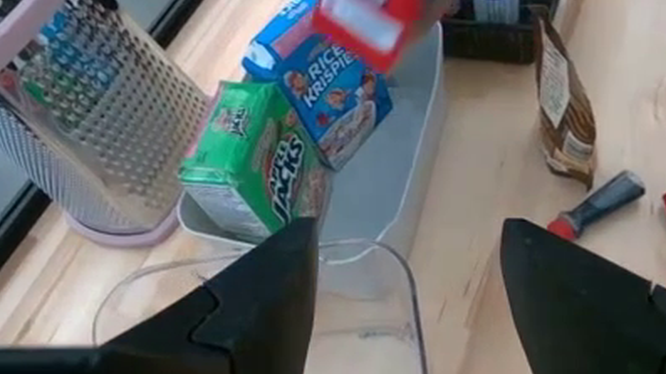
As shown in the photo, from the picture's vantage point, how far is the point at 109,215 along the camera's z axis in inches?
16.73

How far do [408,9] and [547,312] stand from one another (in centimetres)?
16.8

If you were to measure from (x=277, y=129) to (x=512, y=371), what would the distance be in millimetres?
200

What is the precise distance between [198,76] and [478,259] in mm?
333

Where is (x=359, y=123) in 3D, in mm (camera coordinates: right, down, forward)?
(21, -49, 410)

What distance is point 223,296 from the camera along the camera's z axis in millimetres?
75

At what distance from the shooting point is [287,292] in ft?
0.272

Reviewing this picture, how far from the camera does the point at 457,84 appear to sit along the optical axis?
43.9 centimetres

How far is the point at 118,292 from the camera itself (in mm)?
430

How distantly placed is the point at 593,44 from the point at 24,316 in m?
0.501

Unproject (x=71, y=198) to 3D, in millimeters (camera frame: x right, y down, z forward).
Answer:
(-194, 8, 416)

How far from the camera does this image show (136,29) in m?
0.402

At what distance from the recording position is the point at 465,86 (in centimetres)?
43.5

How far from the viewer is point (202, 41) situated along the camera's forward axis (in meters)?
0.568

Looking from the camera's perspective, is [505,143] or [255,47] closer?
[255,47]

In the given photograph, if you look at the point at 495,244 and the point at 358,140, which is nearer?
the point at 495,244

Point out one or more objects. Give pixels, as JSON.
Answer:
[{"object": "clear container", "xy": [363, 254]}, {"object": "grey tray", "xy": [413, 165]}]

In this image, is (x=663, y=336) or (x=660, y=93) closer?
(x=663, y=336)
